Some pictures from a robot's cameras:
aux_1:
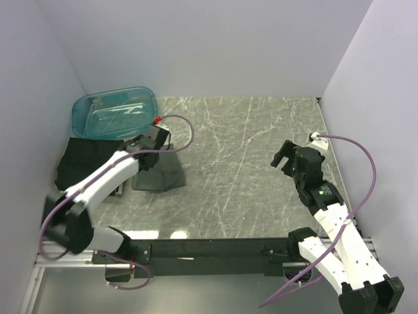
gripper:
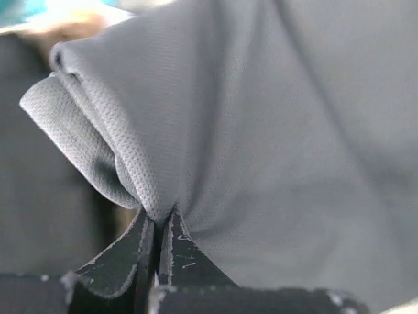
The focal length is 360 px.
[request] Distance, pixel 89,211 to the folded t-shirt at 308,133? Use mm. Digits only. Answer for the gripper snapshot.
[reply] 147
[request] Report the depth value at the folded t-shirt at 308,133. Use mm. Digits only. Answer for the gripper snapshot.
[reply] 207
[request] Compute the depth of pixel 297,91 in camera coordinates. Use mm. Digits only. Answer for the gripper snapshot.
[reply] 209
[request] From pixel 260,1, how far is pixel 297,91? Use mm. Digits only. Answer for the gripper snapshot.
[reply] 57
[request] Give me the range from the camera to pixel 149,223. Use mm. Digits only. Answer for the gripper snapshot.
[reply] 118
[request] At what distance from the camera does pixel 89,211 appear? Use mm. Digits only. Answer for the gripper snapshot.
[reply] 233
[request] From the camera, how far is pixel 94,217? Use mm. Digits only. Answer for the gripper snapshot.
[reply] 234
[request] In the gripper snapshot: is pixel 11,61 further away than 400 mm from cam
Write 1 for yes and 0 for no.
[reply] 0
